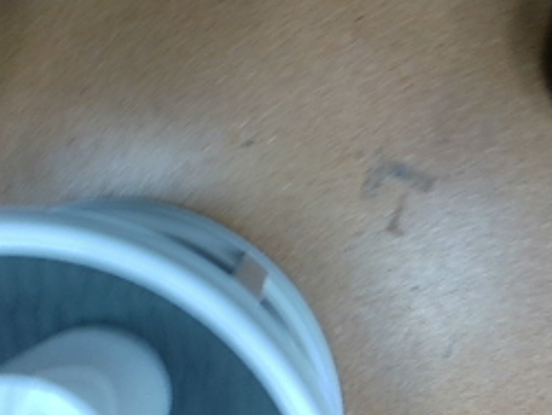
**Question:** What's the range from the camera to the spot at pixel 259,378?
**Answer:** I'd estimate 11.4 in.

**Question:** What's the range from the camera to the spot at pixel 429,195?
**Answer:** I'd estimate 18.2 in.

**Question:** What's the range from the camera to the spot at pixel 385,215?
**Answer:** I'd estimate 18.2 in.

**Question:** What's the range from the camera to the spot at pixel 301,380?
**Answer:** I'd estimate 11.1 in.

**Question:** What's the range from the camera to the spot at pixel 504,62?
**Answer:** I'd estimate 18.0 in.

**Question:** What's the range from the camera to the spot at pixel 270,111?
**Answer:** I'd estimate 18.2 in.

